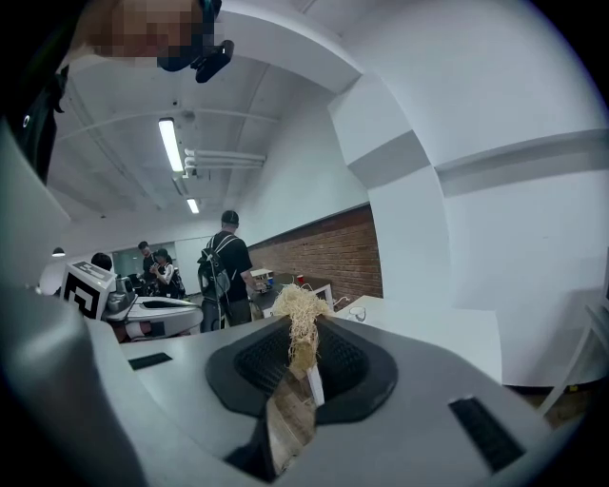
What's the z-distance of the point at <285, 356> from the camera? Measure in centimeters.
Around 9.2 centimeters.
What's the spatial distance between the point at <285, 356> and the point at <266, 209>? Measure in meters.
Around 2.355 meters.
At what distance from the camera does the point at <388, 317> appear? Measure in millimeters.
Around 629 millimeters.
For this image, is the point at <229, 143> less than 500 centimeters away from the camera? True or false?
True.
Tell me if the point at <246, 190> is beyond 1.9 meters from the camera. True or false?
True.
